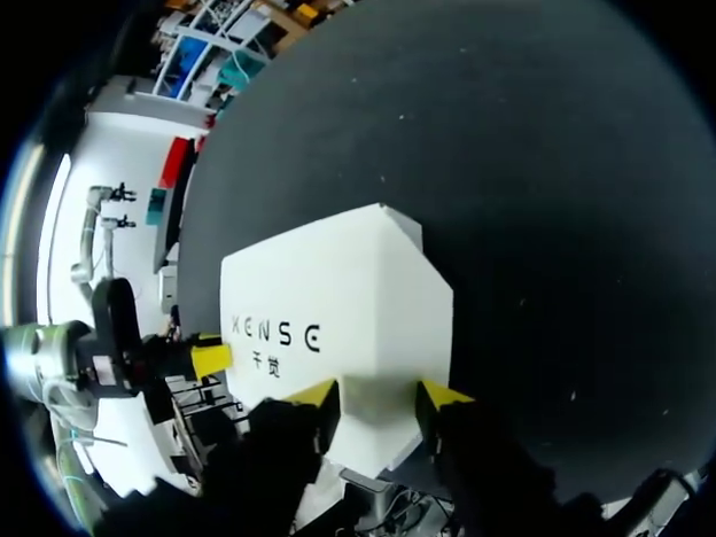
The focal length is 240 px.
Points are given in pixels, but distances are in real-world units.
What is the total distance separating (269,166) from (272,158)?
1.1 centimetres

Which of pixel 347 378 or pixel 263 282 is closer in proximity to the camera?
pixel 347 378

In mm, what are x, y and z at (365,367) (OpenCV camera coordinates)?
(3, 48, 110)

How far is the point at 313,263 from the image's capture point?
137 millimetres

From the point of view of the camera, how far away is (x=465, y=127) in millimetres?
127

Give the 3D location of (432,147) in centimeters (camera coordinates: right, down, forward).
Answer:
(4.8, -8.2, 14.1)

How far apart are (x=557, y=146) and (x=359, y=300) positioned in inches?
5.79

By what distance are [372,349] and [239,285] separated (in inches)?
6.04

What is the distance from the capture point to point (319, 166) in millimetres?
207

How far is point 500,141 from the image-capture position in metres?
0.113

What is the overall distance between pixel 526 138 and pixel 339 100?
183 millimetres

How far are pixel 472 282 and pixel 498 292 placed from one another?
16mm

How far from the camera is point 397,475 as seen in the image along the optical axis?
13.4 centimetres

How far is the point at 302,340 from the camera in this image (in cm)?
13.9

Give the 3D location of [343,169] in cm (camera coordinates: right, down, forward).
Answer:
(-1.3, -8.2, 18.8)

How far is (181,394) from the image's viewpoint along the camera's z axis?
6.193ft

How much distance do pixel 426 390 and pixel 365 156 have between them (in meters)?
0.166

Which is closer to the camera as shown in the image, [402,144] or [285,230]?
[402,144]

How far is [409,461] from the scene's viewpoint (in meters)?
0.130

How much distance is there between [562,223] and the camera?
0.091 meters

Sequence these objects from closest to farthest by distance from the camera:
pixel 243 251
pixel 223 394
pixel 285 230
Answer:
pixel 243 251 → pixel 285 230 → pixel 223 394

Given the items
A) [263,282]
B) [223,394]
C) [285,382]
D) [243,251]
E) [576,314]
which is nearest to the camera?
[576,314]

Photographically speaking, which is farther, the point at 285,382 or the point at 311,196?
the point at 311,196
